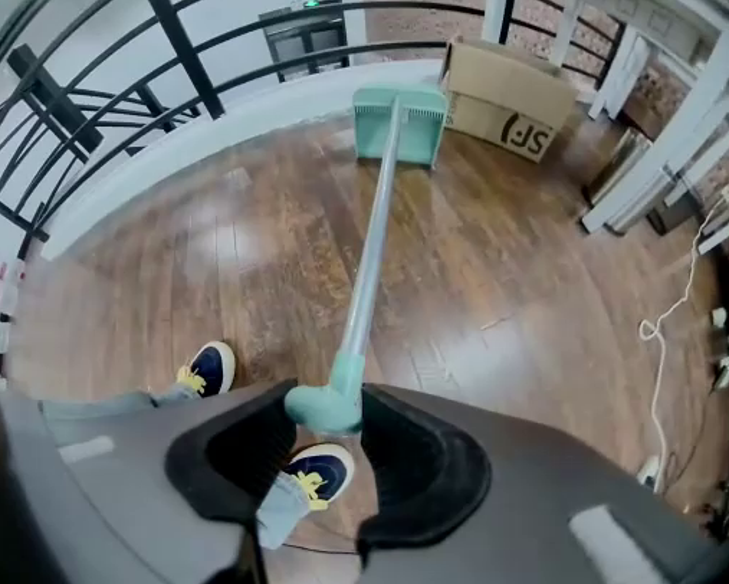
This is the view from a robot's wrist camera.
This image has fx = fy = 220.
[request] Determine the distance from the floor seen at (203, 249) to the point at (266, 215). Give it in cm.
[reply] 20.9
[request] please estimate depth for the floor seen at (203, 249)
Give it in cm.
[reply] 50.3
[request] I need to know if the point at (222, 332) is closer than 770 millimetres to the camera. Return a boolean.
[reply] true
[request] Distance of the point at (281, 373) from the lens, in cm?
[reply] 40.3
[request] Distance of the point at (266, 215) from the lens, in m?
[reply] 0.533
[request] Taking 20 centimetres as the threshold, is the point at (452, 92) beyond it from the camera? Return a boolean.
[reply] true
